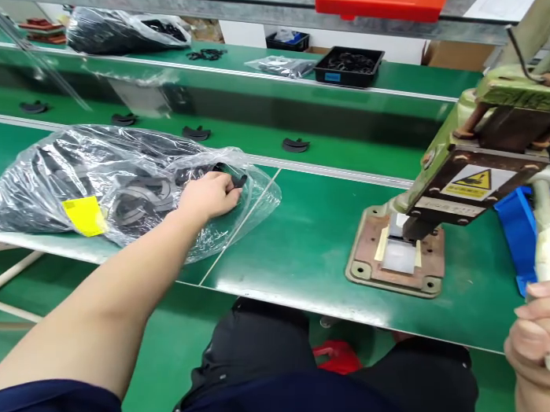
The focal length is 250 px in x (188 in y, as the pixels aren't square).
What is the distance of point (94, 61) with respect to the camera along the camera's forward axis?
53.82 inches

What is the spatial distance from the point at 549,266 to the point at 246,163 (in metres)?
0.517

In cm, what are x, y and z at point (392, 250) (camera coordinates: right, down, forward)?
(20.3, 10.3, 40.6)

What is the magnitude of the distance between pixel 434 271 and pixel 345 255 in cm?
16.3

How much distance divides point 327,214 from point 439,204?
0.292 meters

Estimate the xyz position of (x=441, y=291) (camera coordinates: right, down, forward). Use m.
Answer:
(0.299, 0.208, 0.403)

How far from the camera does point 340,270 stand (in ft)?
1.476

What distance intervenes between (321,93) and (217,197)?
0.975 m

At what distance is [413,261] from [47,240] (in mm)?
728

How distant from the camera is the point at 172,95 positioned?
231.3cm

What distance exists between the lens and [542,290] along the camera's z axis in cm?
17.0

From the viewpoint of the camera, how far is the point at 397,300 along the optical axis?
399mm

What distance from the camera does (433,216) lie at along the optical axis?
0.968 feet

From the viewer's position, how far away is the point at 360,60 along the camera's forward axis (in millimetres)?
1123

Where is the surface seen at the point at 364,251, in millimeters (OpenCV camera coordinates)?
(162, 111, 433)

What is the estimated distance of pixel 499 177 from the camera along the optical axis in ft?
0.675

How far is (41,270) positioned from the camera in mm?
1374

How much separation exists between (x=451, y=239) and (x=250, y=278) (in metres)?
0.436
